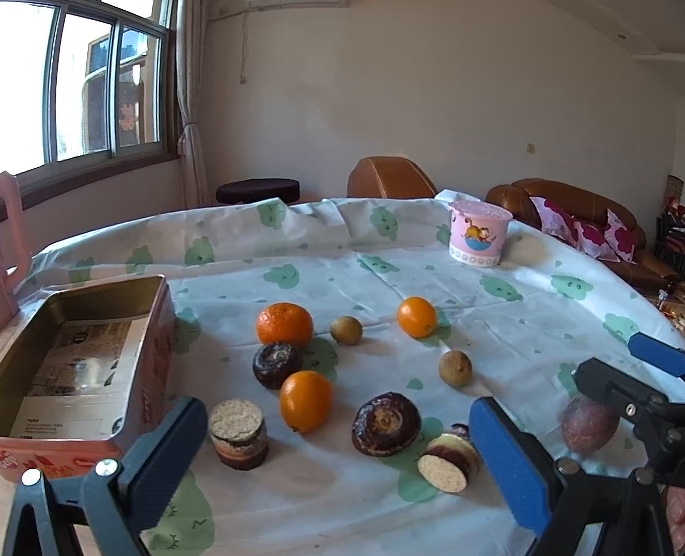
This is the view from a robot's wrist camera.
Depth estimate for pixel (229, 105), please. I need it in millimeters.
2182

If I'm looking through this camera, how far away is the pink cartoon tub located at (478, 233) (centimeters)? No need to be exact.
43

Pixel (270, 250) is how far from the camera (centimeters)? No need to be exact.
44

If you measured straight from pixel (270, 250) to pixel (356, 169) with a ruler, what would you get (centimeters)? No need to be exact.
159

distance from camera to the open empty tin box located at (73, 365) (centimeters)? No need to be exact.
20

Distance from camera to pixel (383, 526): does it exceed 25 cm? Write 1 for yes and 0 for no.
0

